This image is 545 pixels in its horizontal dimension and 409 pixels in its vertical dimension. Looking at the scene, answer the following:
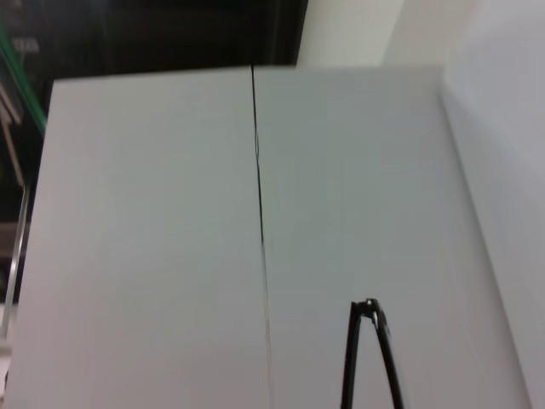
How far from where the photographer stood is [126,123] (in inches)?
39.71

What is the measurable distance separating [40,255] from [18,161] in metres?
3.133

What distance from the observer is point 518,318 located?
832 mm

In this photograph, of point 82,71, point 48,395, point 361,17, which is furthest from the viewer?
point 82,71

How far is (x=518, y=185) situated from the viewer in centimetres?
81.8

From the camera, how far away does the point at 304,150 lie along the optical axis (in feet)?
3.261

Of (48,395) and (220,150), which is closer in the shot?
(48,395)

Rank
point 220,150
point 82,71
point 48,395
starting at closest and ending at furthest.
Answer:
point 48,395 → point 220,150 → point 82,71

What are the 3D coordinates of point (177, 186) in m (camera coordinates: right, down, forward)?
(-0.185, -0.037, 0.948)

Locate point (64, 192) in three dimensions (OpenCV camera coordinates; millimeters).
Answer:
(-385, -25, 935)

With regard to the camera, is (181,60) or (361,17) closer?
(361,17)

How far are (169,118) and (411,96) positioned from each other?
1.628 feet

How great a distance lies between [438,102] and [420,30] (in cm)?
32.8

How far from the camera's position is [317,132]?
1016 mm

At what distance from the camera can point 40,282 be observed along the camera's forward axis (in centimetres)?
85.2

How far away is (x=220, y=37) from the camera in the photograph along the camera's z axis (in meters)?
3.431

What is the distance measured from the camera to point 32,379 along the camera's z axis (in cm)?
77.9

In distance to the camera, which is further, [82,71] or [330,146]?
[82,71]

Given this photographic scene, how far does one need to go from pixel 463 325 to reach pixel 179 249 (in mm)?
492

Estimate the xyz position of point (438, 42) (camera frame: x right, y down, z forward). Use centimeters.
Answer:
(37.6, -38.6, 122.3)

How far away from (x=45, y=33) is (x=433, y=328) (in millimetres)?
3144

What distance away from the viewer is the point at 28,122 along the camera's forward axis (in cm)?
348.7

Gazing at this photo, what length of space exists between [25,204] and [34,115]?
74.2 cm
